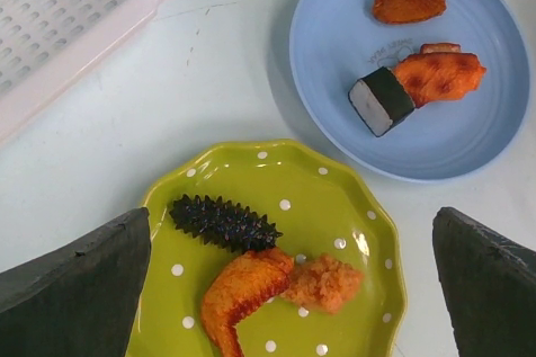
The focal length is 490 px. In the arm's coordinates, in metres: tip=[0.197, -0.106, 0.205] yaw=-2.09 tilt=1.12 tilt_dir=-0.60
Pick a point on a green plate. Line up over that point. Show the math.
Green plate: pixel (318, 354)
Going straight down, the gripper lands at: (250, 250)
Gap right in the image ≈ 0.049 m
Gap up in the image ≈ -0.068 m
Image right, in the arm's axes = (cos(yaw), sin(yaw)) = (cos(-2.09), sin(-2.09)) = (-0.496, -0.868)
Image up, in the arm's axes = (-sin(yaw), cos(yaw)) = (0.868, -0.496)
Move = gap right × image right + gap up × image up = 0.049 × (-0.496, -0.868) + (-0.068) × (0.868, -0.496) = (-0.083, -0.009) m
New position = tip + move = (0.197, -0.106) + (-0.083, -0.009) = (0.114, -0.115) m
Distance to move = √((-0.083)² + (-0.009)²) = 0.083 m
Lined up to begin with (within 0.02 m)? 0.083 ≥ 0.02, so no
